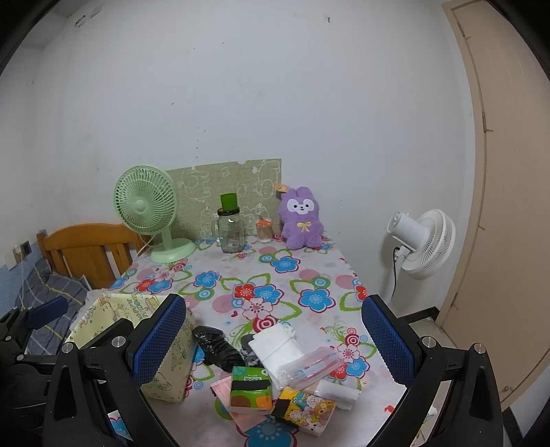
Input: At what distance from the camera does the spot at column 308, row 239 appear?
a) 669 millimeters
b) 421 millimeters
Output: a
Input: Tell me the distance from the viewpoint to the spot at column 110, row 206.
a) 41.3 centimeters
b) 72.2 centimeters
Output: b
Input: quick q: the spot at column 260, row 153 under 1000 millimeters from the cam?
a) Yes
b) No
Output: a
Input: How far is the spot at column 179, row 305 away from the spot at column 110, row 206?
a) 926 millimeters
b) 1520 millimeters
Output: a
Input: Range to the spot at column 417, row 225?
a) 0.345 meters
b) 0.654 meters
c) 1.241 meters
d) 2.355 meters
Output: b
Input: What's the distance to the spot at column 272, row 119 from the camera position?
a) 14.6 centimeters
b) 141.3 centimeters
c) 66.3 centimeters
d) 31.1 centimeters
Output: c
